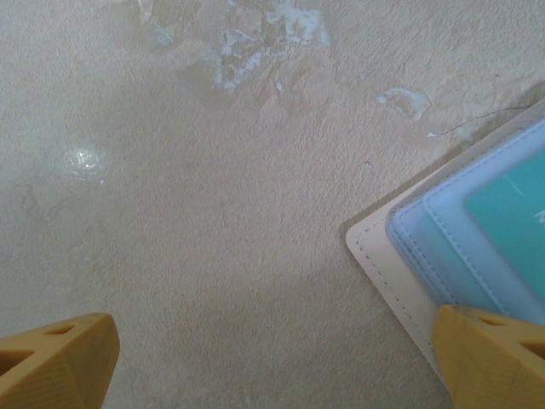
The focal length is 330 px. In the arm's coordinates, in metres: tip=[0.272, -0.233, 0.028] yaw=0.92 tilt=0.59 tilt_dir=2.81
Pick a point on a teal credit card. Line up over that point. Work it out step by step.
Teal credit card: at (507, 208)
Spot straight below the gripper: (280, 312)
Error right in the picture ≈ 0.063 m
Error up in the picture ≈ 0.033 m
Picture right, in the arm's axes = (cos(yaw), sin(yaw)) = (cos(0.92), sin(0.92)) = (0.606, 0.796)
Picture up, in the arm's axes = (-sin(yaw), cos(yaw)) = (-0.796, 0.606)
Move = error right × picture right + error up × picture up = 0.063 × (0.606, 0.796) + 0.033 × (-0.796, 0.606) = (0.012, 0.070) m
Target = tip + move = (0.272, -0.233) + (0.012, 0.070) = (0.284, -0.163) m
Length of the move = √(0.012² + 0.070²) = 0.071 m
Lined up already (within 0.02 m)? 0.071 ≥ 0.02, so no
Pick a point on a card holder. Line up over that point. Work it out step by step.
Card holder: at (447, 247)
Spot straight below the gripper: (280, 312)
Error right in the picture ≈ 0.049 m
Error up in the picture ≈ 0.022 m
Picture right, in the arm's axes = (cos(yaw), sin(yaw)) = (cos(0.92), sin(0.92)) = (0.606, 0.796)
Picture up, in the arm's axes = (-sin(yaw), cos(yaw)) = (-0.796, 0.606)
Move = error right × picture right + error up × picture up = 0.049 × (0.606, 0.796) + 0.022 × (-0.796, 0.606) = (0.012, 0.052) m
Target = tip + move = (0.272, -0.233) + (0.012, 0.052) = (0.284, -0.181) m
Length of the move = √(0.012² + 0.052²) = 0.053 m
Lined up already (within 0.02 m)? 0.053 ≥ 0.02, so no
